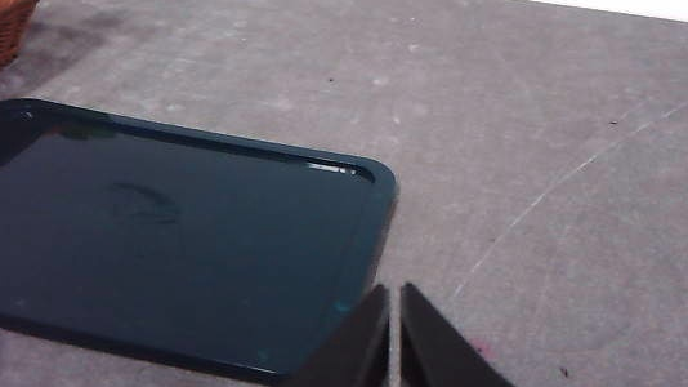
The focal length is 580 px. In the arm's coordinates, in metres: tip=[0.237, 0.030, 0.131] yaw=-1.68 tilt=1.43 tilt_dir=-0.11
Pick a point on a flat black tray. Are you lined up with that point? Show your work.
Flat black tray: pixel (164, 232)
Going straight down, the gripper lands: below the picture
Error right in the picture ≈ -0.114 m
Error up in the picture ≈ 0.150 m
Picture right, in the arm's axes = (cos(yaw), sin(yaw)) = (cos(-1.68), sin(-1.68)) = (-0.109, -0.994)
Picture up, in the arm's axes = (-sin(yaw), cos(yaw)) = (0.994, -0.109)
Move = error right · picture right + error up · picture up = -0.114 · (-0.109, -0.994) + 0.150 · (0.994, -0.109) = (0.162, 0.097) m
Goal = tip + move = (0.237, 0.030) + (0.162, 0.097) = (0.399, 0.127) m
Distance to move = √(0.162² + 0.097²) = 0.189 m
Lined up (within 0.02 m)? 0.189 ≥ 0.02, so no
